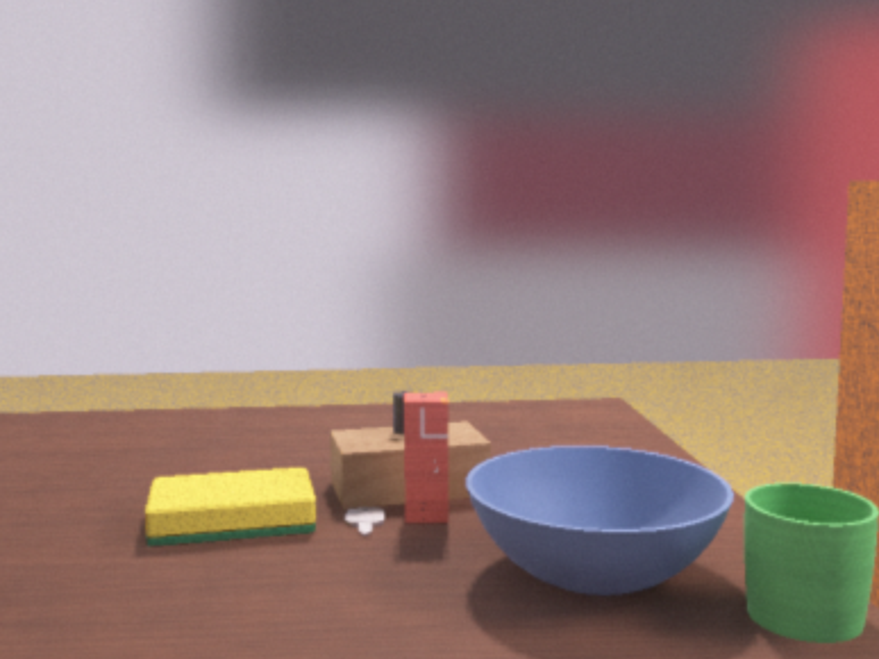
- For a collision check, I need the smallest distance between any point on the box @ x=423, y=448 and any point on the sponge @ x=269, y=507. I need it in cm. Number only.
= 6.3
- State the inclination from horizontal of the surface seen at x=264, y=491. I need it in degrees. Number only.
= 1
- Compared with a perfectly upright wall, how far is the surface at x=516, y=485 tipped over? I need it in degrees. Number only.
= 27
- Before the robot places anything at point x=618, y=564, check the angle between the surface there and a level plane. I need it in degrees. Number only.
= 60
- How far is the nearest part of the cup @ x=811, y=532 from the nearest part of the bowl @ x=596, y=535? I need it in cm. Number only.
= 1.0
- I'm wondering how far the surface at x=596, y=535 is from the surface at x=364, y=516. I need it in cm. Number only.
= 21.7
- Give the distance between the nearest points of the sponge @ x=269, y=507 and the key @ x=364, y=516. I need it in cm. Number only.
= 2.3
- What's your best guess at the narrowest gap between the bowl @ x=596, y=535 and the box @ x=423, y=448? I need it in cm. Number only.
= 4.0
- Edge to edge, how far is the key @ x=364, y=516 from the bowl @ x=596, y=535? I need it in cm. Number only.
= 8.8
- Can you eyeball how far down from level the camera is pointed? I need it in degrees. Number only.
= 9
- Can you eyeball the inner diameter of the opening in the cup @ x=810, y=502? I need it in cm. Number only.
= 6.3
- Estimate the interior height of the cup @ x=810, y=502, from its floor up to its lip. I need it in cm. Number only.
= 6.0
